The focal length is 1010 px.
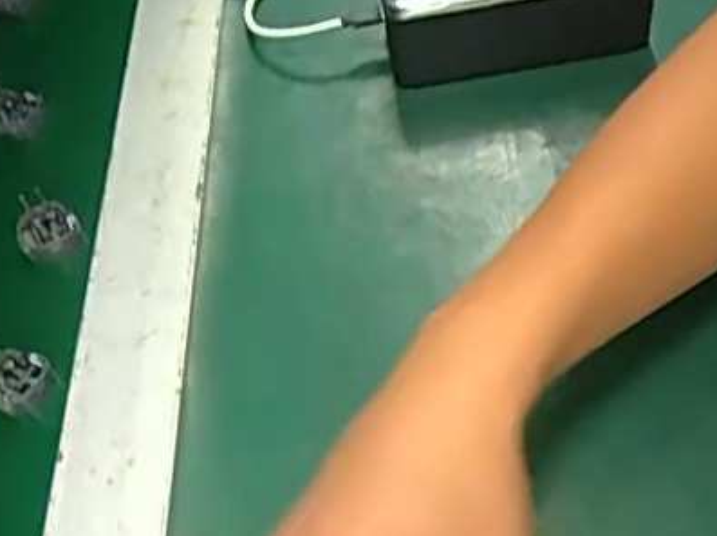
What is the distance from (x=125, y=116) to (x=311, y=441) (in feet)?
0.667

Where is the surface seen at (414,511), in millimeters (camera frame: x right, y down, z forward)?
(16, 69, 285)

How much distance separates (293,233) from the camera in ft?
1.517

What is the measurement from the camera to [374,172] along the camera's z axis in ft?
1.585

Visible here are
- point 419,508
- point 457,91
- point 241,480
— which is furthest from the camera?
point 457,91

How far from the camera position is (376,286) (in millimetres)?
452

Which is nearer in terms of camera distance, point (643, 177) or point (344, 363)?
point (643, 177)

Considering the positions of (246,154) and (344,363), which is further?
(246,154)

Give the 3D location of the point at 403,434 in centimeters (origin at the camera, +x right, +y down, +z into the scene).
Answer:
(1.3, 4.9, 29.9)

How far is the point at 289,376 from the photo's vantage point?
0.430m

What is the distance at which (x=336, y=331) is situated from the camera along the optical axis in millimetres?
441

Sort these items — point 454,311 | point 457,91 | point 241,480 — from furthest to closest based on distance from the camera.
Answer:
1. point 457,91
2. point 241,480
3. point 454,311

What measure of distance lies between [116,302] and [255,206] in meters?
0.077

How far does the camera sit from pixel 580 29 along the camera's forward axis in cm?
48.7

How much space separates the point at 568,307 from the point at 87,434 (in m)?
0.212

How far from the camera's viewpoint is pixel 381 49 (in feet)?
1.707

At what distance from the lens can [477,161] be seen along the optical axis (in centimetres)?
47.6

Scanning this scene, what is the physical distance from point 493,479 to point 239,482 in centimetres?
14.2

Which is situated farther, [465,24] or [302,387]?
[465,24]

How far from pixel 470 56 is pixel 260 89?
10.9 cm

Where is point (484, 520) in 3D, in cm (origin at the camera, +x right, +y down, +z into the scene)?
(3.7, 7.3, 29.0)

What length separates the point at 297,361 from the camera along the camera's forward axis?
43.3 centimetres

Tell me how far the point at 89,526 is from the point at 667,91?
278 mm
